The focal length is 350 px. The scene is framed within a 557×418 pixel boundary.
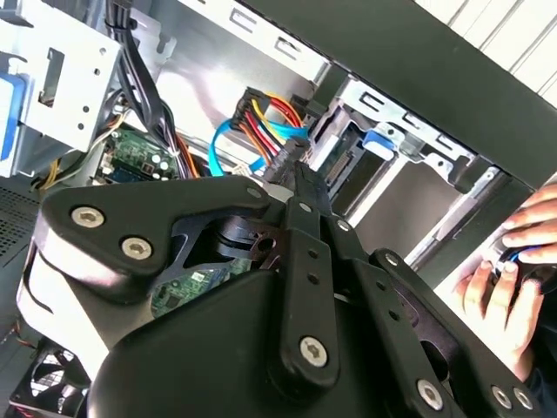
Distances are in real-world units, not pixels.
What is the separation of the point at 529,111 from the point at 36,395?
1.439 feet

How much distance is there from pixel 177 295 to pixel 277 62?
29.5 centimetres

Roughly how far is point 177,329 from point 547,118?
0.191 m

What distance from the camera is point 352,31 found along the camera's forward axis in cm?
14.5

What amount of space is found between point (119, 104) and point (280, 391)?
28.2 centimetres

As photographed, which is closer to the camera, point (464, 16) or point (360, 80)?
point (360, 80)

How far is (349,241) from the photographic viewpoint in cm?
11.9

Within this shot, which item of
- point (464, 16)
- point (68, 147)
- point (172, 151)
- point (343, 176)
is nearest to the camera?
point (343, 176)

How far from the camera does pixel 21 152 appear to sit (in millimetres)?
189

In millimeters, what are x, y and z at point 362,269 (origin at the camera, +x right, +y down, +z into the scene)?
(24, 18, 98)

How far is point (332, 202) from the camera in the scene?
20.8 cm

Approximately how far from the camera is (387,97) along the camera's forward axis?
16.2 centimetres

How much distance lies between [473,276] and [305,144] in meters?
0.369

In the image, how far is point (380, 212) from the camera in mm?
308

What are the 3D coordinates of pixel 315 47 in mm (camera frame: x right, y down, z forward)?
(16, -69, 149)

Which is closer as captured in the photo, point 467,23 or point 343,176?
point 343,176

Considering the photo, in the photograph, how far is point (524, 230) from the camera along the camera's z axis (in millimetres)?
381

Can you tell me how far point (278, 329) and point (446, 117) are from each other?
142 mm

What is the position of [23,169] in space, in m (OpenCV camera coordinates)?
(-0.147, -0.022, 0.197)

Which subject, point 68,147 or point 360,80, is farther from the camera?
point 68,147

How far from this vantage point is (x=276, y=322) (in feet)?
0.231

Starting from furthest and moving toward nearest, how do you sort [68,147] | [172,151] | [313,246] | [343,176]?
[172,151] > [68,147] > [343,176] > [313,246]

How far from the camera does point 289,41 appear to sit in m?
0.149
